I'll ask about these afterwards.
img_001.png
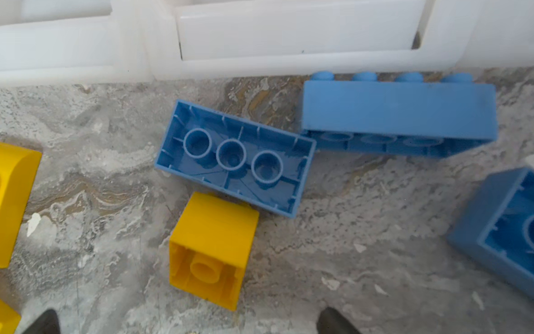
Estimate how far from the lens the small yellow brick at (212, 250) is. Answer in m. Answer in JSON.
{"answer_m": 0.121}
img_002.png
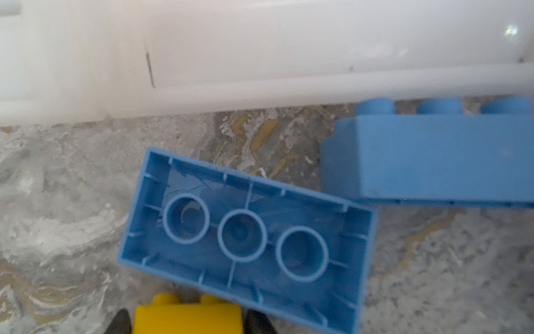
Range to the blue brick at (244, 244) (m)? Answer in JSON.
{"answer_m": 0.090}
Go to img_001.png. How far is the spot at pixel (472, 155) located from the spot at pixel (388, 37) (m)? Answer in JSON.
{"answer_m": 0.067}
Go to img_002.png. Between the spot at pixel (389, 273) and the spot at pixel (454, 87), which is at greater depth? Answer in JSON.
{"answer": "spot at pixel (389, 273)"}
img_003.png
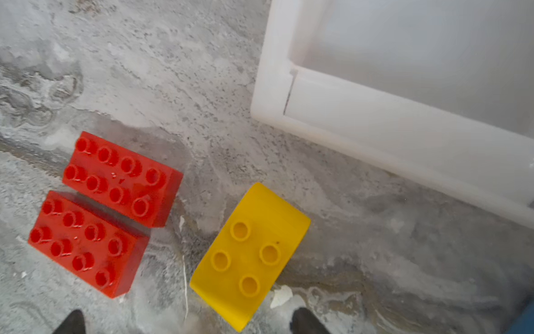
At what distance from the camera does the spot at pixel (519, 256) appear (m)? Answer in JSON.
{"answer_m": 0.162}
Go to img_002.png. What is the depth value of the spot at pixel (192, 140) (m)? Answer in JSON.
{"answer_m": 0.107}
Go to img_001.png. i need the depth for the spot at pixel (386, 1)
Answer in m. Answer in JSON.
{"answer_m": 0.120}
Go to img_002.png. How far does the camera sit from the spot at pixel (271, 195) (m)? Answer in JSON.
{"answer_m": 0.092}
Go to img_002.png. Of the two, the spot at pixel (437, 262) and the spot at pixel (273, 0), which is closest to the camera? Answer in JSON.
{"answer": "spot at pixel (273, 0)"}
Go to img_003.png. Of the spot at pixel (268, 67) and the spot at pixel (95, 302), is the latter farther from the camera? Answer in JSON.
{"answer": true}
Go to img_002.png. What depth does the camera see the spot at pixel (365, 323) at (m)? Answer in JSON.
{"answer_m": 0.108}
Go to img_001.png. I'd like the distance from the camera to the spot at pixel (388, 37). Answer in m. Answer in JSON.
{"answer_m": 0.126}
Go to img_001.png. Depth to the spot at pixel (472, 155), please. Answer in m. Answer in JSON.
{"answer_m": 0.158}
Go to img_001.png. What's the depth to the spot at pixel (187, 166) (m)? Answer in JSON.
{"answer_m": 0.135}
